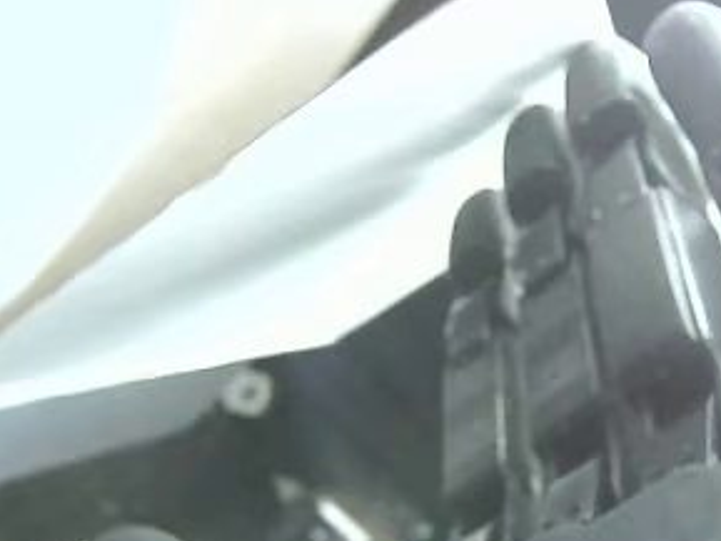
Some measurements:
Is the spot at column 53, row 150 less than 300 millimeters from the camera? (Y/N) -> Y
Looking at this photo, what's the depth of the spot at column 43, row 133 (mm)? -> About 131 millimeters from the camera.
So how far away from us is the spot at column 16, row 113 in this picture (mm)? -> The depth is 133 millimeters.
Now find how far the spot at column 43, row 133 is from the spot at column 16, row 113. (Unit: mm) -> It's about 5 millimeters.
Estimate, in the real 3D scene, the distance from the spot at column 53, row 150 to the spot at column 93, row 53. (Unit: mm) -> 15 millimeters
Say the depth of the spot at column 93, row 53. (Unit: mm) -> Around 128 millimeters.
